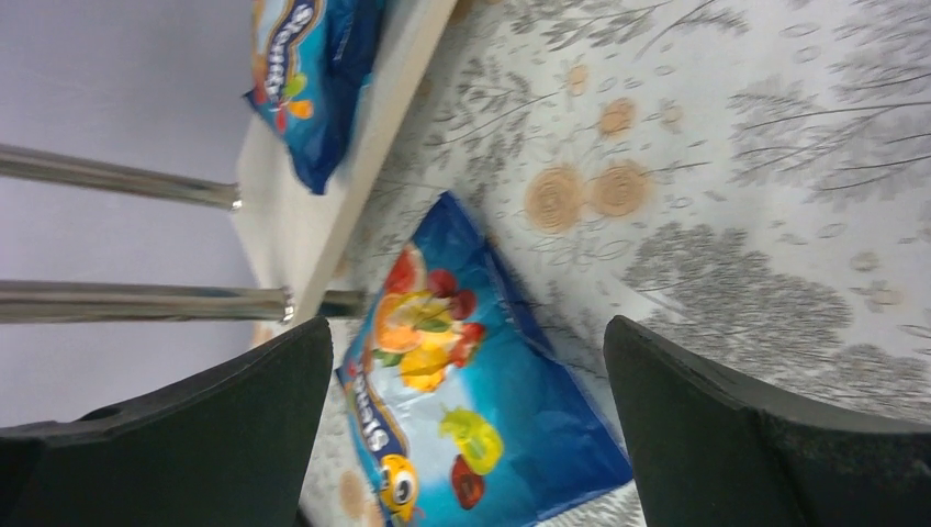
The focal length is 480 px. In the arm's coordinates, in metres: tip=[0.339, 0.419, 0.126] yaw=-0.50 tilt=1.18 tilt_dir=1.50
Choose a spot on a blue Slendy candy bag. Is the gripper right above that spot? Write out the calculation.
Blue Slendy candy bag: pixel (490, 450)
Going straight down, the gripper lands at: (640, 327)
Offset right in the image ≈ -0.064 m
Offset up in the image ≈ -0.062 m
Image right, in the arm's axes = (cos(yaw), sin(yaw)) = (cos(-0.50), sin(-0.50)) = (0.878, -0.479)
Image up, in the arm's axes = (-sin(yaw), cos(yaw)) = (0.479, 0.878)
Move = offset right × image right + offset up × image up = -0.064 × (0.878, -0.479) + (-0.062) × (0.479, 0.878) = (-0.086, -0.024) m
Goal = tip + move = (0.339, 0.419) + (-0.086, -0.024) = (0.253, 0.395) m
Length of the move = √((-0.086)² + (-0.024)²) = 0.089 m
Lined up (within 0.02 m)? 0.089 ≥ 0.02, so no
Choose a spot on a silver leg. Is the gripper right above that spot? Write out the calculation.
Silver leg: pixel (33, 165)
Going straight down, the gripper lands at: (640, 327)
Offset right in the image ≈ -0.364 m
Offset up in the image ≈ 0.121 m
Image right, in the arm's axes = (cos(yaw), sin(yaw)) = (cos(-0.50), sin(-0.50)) = (0.878, -0.479)
Image up, in the arm's axes = (-sin(yaw), cos(yaw)) = (0.479, 0.878)
Move = offset right × image right + offset up × image up = -0.364 × (0.878, -0.479) + 0.121 × (0.479, 0.878) = (-0.262, 0.281) m
Goal = tip + move = (0.339, 0.419) + (-0.262, 0.281) = (0.077, 0.700) m
Length of the move = √((-0.262)² + 0.281²) = 0.384 m
Lined up (within 0.02 m)? 0.384 ≥ 0.02, so no
